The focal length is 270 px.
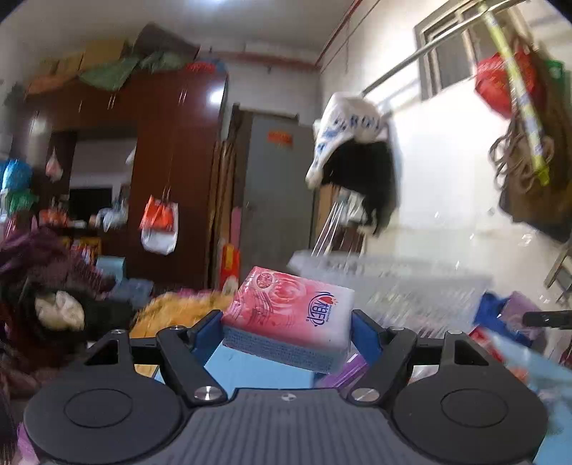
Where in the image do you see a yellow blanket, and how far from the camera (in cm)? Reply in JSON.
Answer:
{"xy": [171, 311], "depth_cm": 106.3}

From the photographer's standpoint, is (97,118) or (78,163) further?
(78,163)

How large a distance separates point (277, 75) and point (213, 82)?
1001 millimetres

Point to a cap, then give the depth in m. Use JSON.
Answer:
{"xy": [350, 118], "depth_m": 1.360}

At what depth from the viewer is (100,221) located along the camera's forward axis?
2118 millimetres

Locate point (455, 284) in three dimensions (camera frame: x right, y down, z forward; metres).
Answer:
(0.210, 0.038, 0.281)

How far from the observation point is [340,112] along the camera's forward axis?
1.317 m

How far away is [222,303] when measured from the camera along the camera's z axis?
1.228 meters

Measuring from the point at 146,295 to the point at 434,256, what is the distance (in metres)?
1.409

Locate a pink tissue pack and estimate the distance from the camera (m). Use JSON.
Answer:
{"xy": [291, 314], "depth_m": 0.136}

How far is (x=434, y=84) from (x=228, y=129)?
226.4 cm

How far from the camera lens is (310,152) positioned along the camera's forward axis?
278.6 cm

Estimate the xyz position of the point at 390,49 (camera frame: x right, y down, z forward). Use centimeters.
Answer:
(71.3, -139.7, 131.5)

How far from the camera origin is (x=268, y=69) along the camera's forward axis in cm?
272.5

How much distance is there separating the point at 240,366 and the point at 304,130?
2854 mm

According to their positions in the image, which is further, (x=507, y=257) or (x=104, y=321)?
(x=104, y=321)

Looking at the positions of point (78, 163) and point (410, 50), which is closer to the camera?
point (410, 50)

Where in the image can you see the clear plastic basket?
[393,286]

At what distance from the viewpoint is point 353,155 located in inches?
53.98

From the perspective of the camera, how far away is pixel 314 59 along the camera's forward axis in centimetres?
265.6

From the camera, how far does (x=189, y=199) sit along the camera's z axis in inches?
89.40
